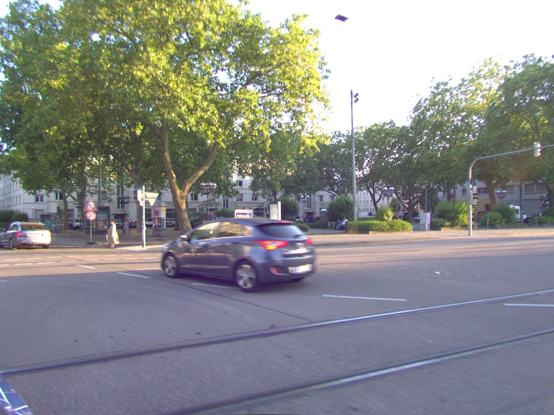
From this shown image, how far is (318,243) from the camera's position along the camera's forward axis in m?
6.12

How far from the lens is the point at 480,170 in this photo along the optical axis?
43.1 m

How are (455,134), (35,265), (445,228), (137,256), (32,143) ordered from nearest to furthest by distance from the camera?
(35,265), (137,256), (32,143), (445,228), (455,134)

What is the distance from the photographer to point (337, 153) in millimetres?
59695

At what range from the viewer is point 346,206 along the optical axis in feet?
115

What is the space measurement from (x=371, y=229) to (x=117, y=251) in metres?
18.2

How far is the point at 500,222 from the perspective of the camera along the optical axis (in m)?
34.8

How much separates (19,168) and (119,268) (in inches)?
1273

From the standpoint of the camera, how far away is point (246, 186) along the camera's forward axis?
79191mm

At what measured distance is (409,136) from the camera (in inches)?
2292

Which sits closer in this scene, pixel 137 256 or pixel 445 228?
pixel 137 256

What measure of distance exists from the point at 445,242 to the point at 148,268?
19.3m

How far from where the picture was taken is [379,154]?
6250cm

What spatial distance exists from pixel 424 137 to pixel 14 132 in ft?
172

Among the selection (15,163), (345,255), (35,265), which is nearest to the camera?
(345,255)

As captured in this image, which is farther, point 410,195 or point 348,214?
point 410,195

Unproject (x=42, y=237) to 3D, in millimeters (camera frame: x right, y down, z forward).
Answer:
(-12208, 1488, 17599)

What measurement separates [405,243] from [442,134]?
37136mm

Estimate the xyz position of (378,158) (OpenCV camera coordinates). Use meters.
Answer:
(17.59, -8.13, 60.14)

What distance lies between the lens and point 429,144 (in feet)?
176

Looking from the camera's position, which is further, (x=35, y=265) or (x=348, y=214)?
(x=348, y=214)

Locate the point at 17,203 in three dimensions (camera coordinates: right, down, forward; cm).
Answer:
(-5539, -86, 7200)

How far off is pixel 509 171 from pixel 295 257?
4024 cm
